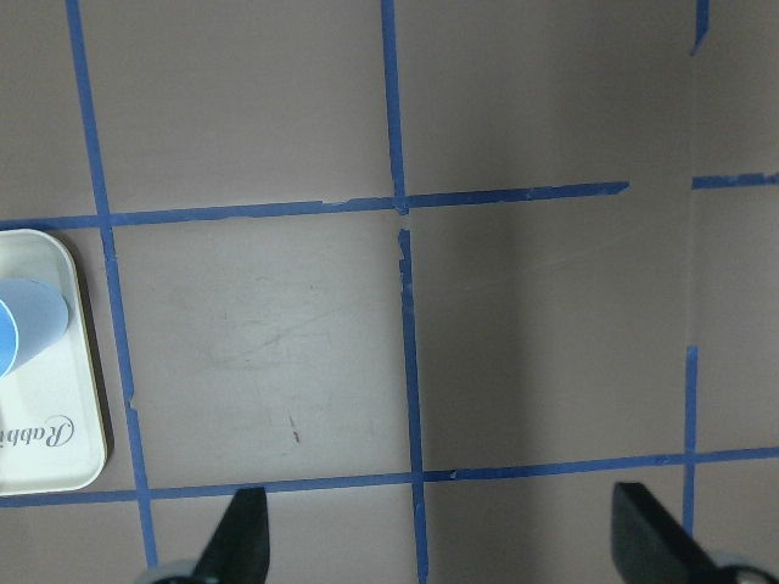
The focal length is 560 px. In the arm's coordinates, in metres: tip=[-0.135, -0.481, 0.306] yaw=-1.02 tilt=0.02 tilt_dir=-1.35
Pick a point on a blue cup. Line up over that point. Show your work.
Blue cup: pixel (33, 310)
Spot straight below the gripper: (401, 317)
Error right in the picture ≈ -0.274 m
Error up in the picture ≈ 0.020 m
Picture right, in the arm's axes = (cos(yaw), sin(yaw)) = (cos(-1.02), sin(-1.02)) = (0.523, -0.852)
Picture up, in the arm's axes = (-sin(yaw), cos(yaw)) = (0.852, 0.523)
Move = error right · picture right + error up · picture up = -0.274 · (0.523, -0.852) + 0.020 · (0.852, 0.523) = (-0.126, 0.244) m
New position = tip + move = (-0.135, -0.481) + (-0.126, 0.244) = (-0.261, -0.237) m
Distance to move = √((-0.126)² + 0.244²) = 0.275 m
Lined up to begin with (within 0.02 m)? 0.275 ≥ 0.02, so no
